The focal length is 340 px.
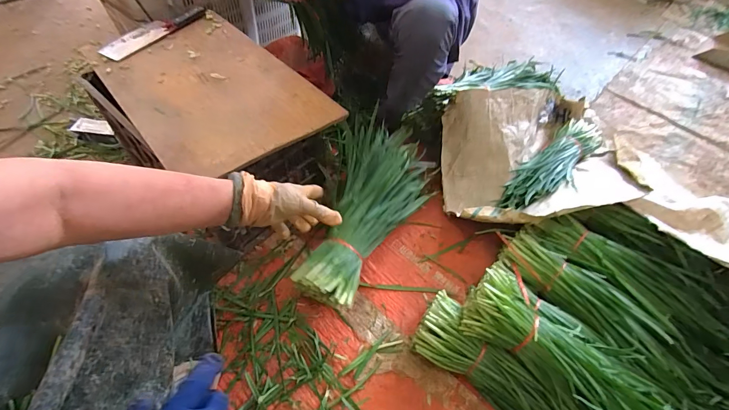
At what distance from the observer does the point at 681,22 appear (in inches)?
70.23

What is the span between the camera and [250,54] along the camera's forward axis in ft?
2.691

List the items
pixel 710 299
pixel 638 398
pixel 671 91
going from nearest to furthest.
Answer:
pixel 638 398, pixel 710 299, pixel 671 91

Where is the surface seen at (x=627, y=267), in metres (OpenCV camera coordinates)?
(0.583, 0.139, 0.762)

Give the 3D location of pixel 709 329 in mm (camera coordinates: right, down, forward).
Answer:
(698, 251, 697)

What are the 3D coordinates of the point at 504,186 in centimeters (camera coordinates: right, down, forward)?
(36.5, -4.8, 89.8)

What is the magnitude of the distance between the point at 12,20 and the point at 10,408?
188.6 cm

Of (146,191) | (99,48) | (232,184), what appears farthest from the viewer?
(99,48)

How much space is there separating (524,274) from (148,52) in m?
1.005

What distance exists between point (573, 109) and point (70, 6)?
2099mm

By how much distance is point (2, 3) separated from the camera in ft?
4.793

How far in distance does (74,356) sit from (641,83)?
1863 mm

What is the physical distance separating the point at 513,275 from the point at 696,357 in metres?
0.368

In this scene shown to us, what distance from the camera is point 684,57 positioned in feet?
5.071

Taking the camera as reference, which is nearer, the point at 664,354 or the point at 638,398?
the point at 638,398

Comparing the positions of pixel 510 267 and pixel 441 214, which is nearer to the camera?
pixel 510 267

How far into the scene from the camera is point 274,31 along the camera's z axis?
4.141ft

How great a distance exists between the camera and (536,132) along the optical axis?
101.0cm

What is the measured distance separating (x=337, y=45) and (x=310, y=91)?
0.868 feet

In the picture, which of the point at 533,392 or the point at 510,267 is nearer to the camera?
the point at 533,392

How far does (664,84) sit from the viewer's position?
1389 millimetres

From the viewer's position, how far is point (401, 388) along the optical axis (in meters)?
0.662

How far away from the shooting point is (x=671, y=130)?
1215 mm
